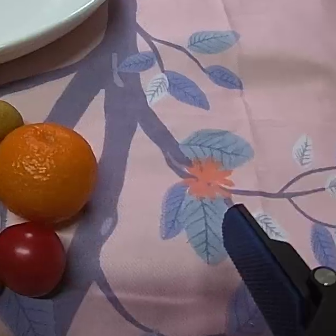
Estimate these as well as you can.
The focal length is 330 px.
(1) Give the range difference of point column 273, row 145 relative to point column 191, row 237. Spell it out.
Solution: three centimetres
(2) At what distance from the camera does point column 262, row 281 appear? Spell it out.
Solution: nine centimetres
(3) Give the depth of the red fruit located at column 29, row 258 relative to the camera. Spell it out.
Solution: eleven centimetres
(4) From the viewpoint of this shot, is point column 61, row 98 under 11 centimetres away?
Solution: no
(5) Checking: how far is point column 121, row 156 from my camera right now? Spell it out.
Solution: seventeen centimetres
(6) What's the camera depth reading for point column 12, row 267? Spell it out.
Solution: eleven centimetres
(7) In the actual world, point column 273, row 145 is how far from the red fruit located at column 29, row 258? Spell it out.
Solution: fifteen centimetres
